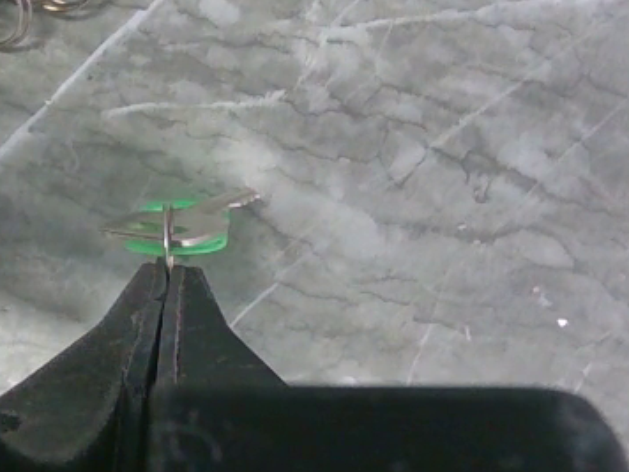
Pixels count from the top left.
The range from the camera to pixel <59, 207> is 0.196 m.
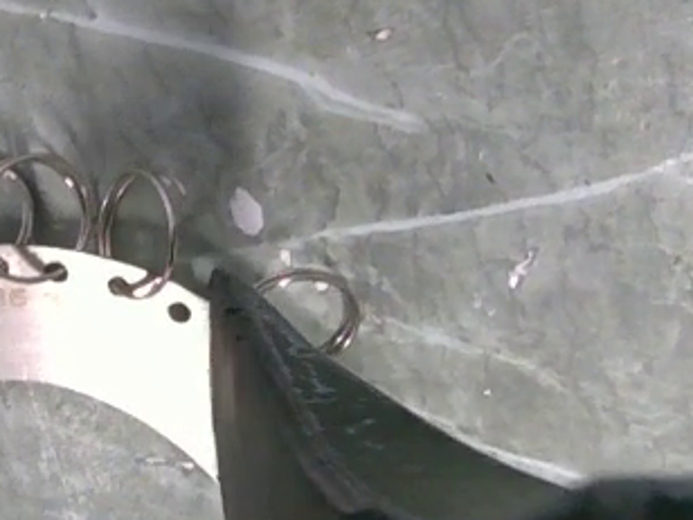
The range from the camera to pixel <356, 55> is 0.163 m.
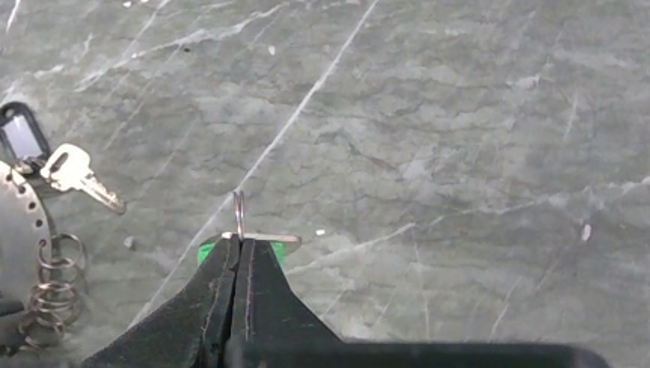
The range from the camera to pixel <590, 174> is 0.339 m.
